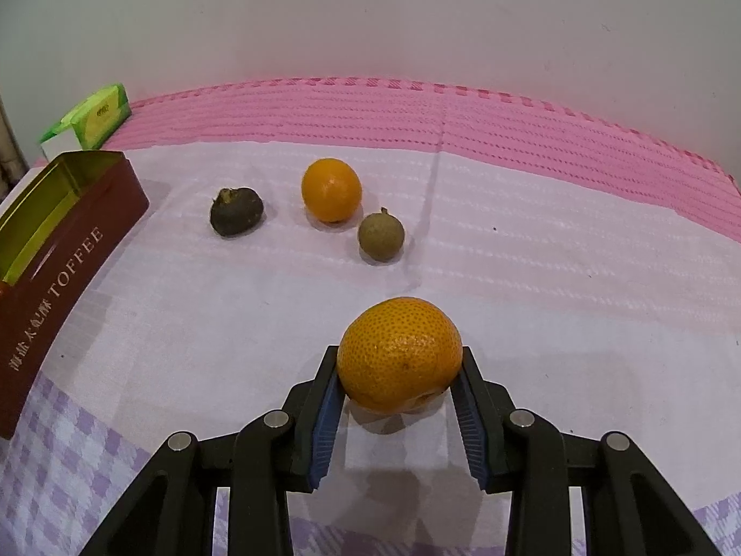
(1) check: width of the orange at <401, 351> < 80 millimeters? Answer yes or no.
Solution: Yes
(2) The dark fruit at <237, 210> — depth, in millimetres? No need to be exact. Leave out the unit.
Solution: 176
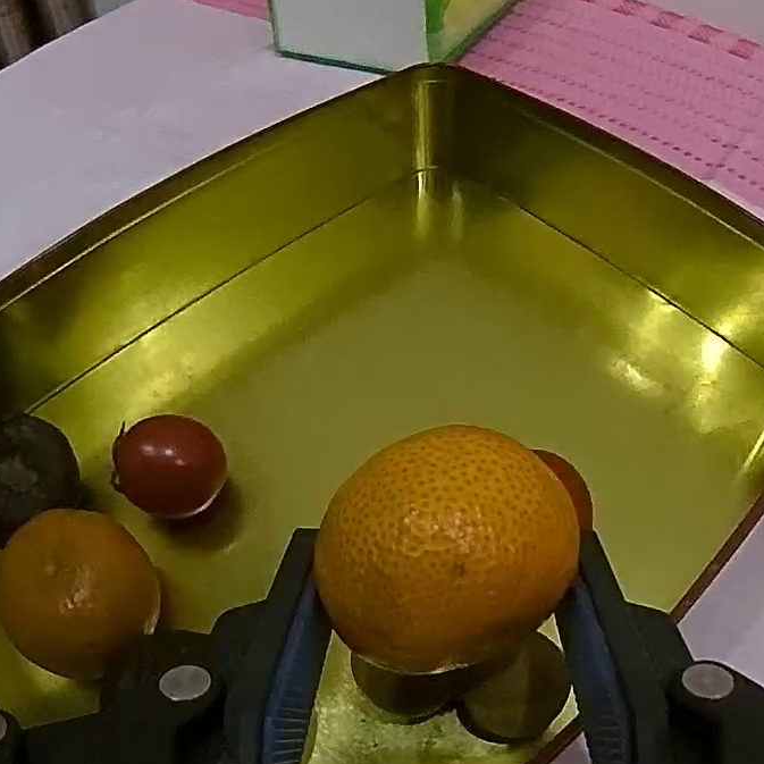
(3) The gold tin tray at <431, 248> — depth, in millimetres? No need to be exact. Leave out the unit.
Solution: 241
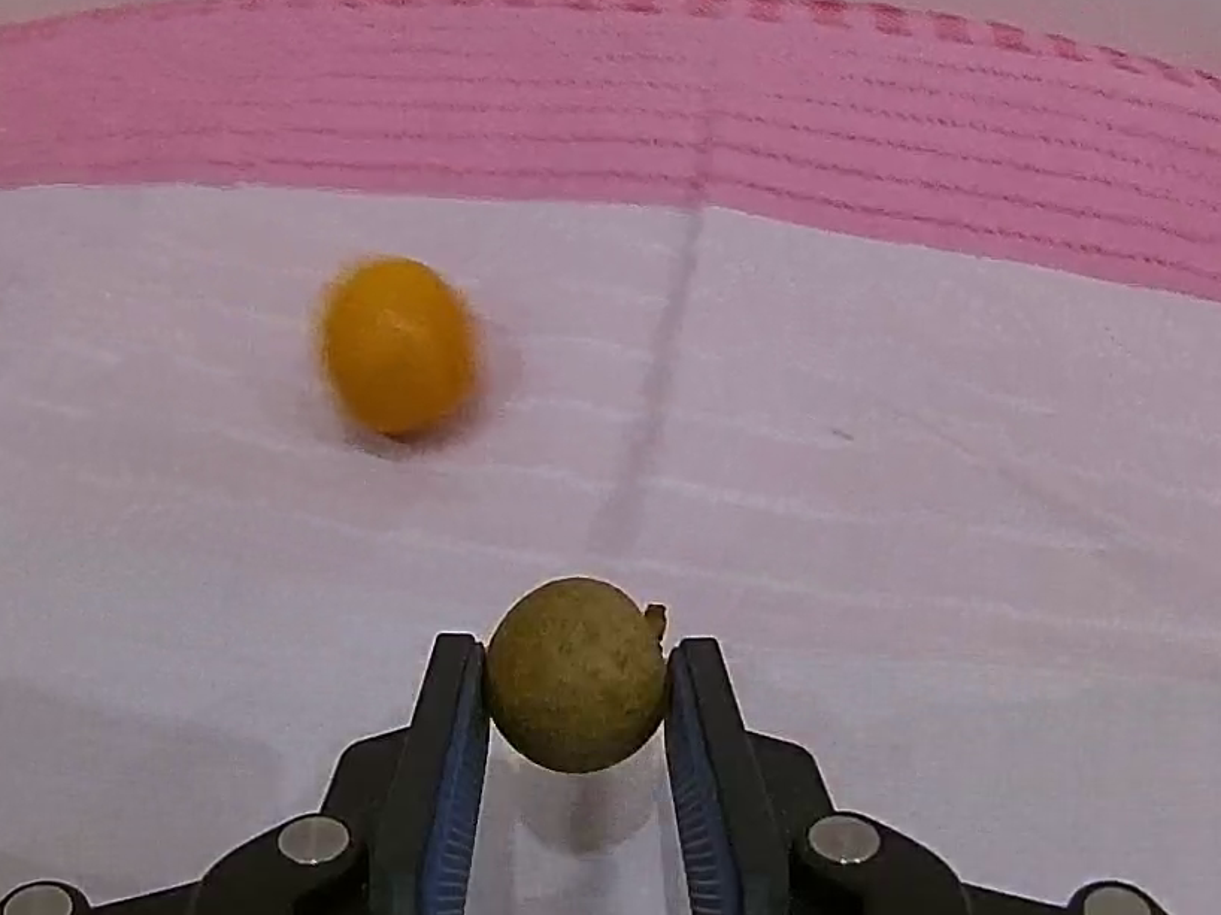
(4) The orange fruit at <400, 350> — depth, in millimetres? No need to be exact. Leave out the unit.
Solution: 190
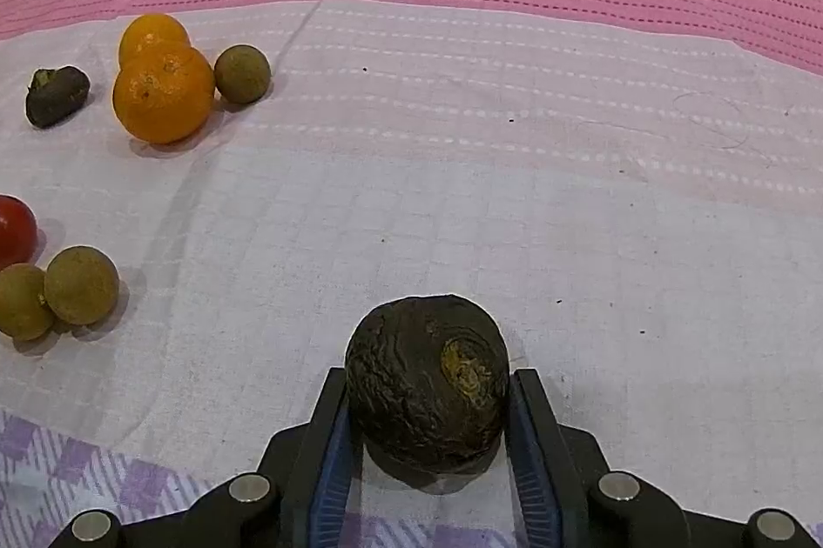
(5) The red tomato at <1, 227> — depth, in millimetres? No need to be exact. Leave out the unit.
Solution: 141
